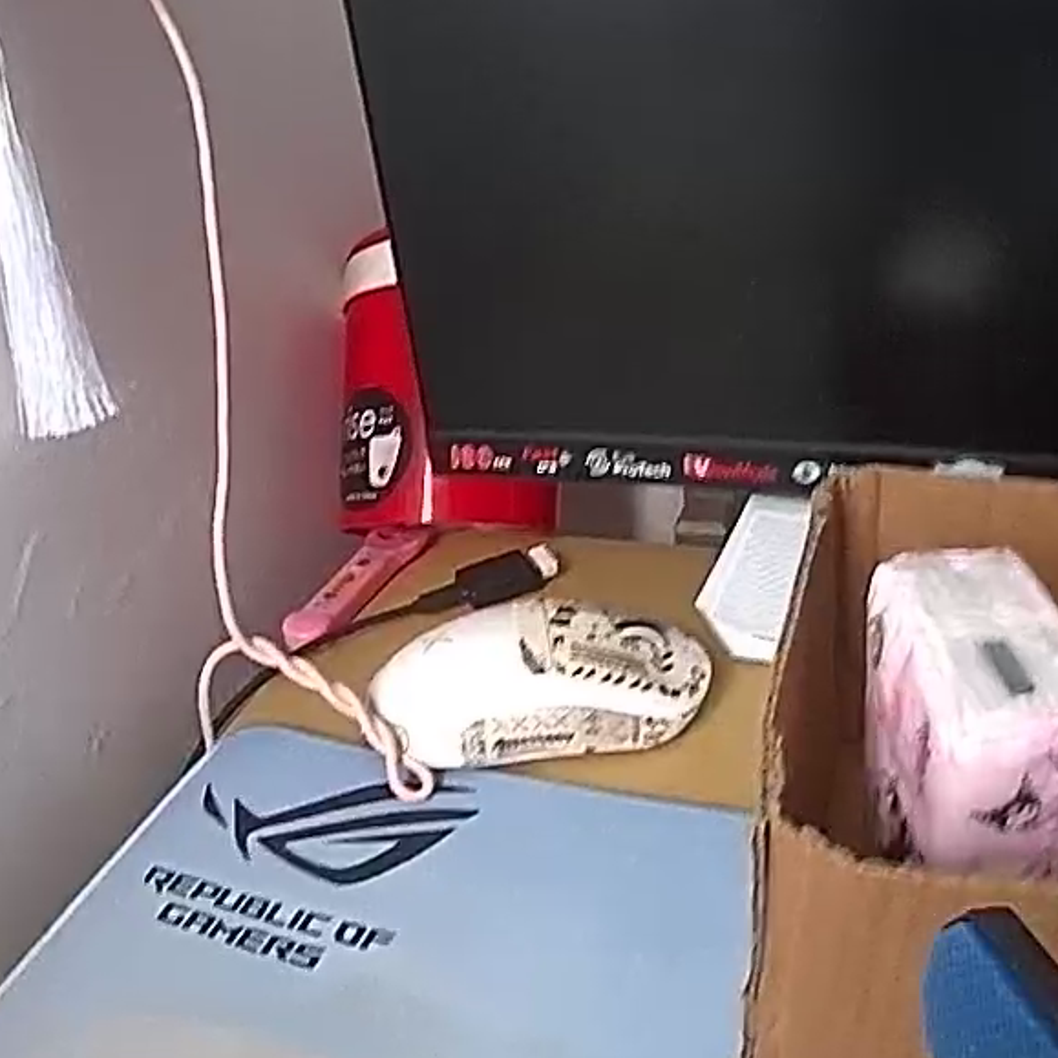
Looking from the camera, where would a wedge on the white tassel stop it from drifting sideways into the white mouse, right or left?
right
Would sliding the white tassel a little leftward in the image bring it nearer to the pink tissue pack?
no
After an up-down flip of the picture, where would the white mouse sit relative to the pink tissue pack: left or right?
left
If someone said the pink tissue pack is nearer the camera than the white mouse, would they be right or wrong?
right
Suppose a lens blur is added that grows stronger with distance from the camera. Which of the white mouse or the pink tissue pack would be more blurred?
the white mouse
